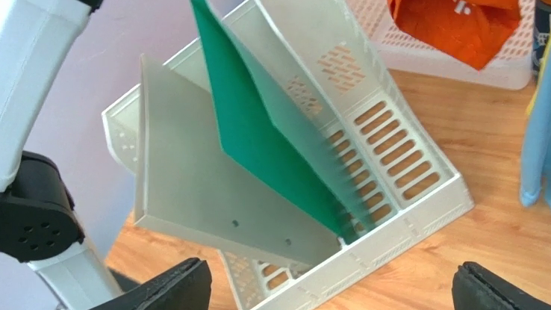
> Compared with the jaws, is the grey divider at pixel (193, 195) on the left or the right?
Easy: left.
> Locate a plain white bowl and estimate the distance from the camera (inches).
There isn't a plain white bowl in this view.
